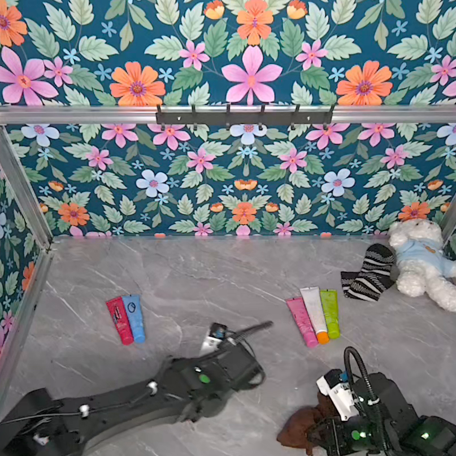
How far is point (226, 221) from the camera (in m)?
1.220
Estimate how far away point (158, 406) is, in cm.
53.0
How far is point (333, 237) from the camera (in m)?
1.258
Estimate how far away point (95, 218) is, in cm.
120.4
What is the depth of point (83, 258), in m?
1.181
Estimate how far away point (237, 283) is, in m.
1.116
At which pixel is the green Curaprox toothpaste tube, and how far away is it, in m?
(329, 297), 1.082 m
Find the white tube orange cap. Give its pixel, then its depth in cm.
(313, 301), 106.2 cm
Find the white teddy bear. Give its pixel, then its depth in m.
(424, 268), 1.046 m
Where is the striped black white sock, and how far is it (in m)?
(379, 272), 1.118 m
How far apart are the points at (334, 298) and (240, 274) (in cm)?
25.8
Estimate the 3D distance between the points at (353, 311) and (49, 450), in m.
0.824
